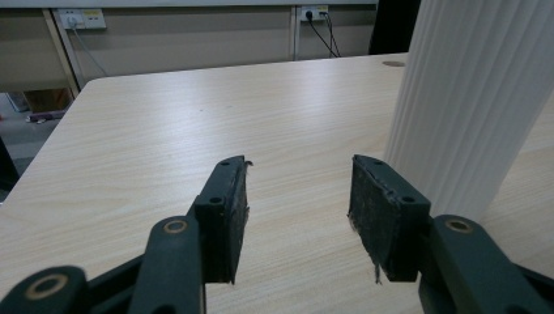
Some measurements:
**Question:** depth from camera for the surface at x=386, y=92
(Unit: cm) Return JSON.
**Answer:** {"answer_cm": 43.7}

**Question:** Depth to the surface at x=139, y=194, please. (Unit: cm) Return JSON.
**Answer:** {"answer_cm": 21.0}

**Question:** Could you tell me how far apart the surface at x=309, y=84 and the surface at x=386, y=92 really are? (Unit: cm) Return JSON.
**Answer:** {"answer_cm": 12.1}

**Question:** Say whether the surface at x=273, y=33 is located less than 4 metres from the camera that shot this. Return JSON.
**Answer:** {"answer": true}

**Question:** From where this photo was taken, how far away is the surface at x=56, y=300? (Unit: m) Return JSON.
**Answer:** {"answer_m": 0.046}

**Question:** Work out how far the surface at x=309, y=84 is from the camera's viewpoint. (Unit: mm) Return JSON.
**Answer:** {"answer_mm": 463}

